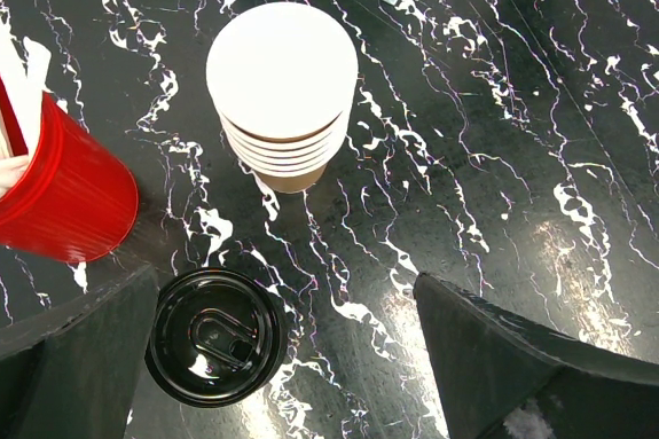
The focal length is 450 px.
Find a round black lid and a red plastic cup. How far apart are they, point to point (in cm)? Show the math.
Round black lid: pixel (214, 337), depth ≈ 30.4 cm
Red plastic cup: pixel (52, 197), depth ≈ 27.9 cm
Gap across the image ≈ 13.6 cm
Depth gap = 30.4 − 27.9 = 2.5 cm
Total distance = √(gap across the image² + depth gap²) = √(13.6² + 2.5²) = 13.8 cm
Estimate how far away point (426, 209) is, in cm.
39.7
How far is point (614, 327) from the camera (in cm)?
37.0
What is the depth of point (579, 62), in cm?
42.4
